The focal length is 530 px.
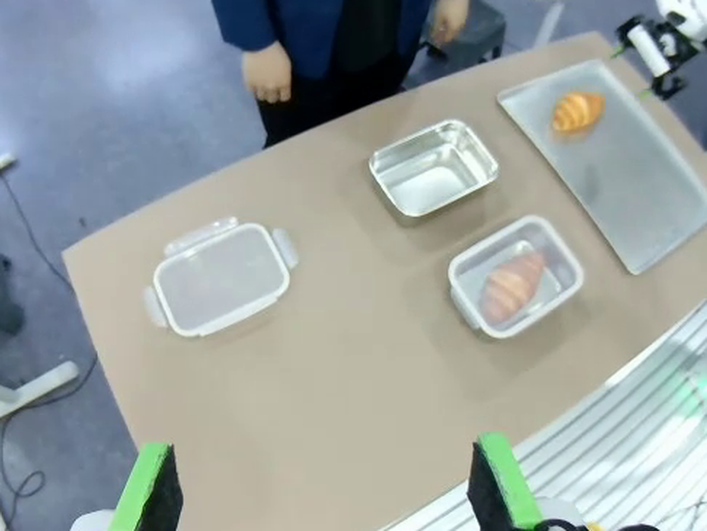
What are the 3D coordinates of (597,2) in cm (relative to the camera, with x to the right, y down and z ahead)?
(136.0, -148.0, 247.3)

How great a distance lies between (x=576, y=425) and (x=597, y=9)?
2.511 meters

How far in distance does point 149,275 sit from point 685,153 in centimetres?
104.9

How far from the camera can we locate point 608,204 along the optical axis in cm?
86.0

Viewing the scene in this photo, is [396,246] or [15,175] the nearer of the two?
[396,246]

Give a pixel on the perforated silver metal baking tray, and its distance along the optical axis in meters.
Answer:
(652, 204), 0.870 meters

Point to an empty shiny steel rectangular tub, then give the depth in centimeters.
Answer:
(431, 173), 85.9 centimeters

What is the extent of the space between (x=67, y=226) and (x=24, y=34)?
1315mm

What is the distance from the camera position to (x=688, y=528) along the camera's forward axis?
770 mm

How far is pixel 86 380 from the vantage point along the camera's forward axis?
1572mm

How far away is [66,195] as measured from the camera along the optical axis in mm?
1818

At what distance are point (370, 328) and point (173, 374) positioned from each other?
0.288 metres

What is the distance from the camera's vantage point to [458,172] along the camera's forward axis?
863 millimetres

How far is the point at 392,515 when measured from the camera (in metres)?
0.646

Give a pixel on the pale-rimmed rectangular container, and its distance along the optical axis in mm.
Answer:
(464, 281), 781 mm

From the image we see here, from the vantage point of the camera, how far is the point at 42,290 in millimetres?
1672

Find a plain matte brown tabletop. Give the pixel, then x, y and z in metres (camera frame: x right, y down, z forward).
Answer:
(342, 386), at (-0.014, 0.165, 0.712)

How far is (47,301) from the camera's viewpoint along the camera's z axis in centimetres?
165.9

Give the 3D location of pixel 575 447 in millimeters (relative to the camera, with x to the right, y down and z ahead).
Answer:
(390, 309, 826)

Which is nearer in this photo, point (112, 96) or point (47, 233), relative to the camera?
point (47, 233)

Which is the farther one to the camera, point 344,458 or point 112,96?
point 112,96
